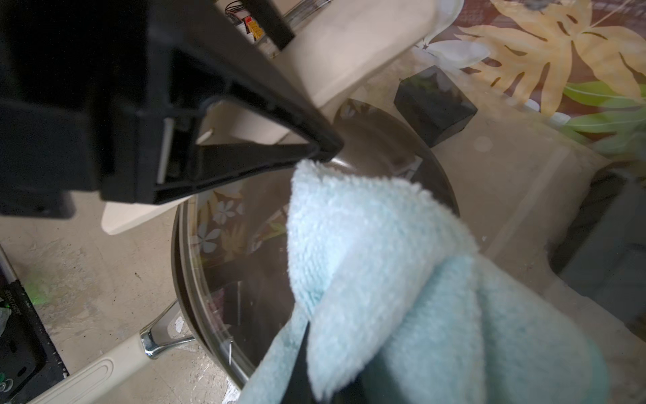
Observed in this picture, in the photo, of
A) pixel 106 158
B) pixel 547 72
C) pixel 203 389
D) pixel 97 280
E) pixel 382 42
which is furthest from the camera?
pixel 547 72

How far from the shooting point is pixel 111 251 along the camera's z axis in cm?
33.6

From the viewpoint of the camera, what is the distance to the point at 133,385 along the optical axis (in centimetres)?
27.8

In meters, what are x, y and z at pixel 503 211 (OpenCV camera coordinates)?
(0.264, 0.014, 0.329)

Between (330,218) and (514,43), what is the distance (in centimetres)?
49.9

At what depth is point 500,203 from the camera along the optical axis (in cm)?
33.4

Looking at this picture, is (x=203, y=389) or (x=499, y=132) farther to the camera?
(x=499, y=132)

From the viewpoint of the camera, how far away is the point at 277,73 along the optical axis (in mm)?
71

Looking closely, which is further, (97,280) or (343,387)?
(97,280)

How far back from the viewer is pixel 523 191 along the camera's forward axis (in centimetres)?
33.8

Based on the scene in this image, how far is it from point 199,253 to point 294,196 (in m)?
0.181

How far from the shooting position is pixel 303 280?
0.255ft

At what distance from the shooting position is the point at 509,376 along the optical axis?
62 millimetres

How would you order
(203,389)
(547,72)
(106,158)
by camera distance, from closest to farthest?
1. (106,158)
2. (203,389)
3. (547,72)

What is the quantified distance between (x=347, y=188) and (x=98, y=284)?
0.431m

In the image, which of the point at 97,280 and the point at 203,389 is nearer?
the point at 203,389

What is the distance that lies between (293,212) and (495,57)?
1.685ft

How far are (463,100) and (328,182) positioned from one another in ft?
1.224

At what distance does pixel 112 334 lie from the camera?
299 millimetres

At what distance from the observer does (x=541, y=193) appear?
1.103ft

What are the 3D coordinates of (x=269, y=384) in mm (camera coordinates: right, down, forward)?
(-18, 58, 77)

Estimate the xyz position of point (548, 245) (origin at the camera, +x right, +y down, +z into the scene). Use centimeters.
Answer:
(31.2, 5.6, 31.0)
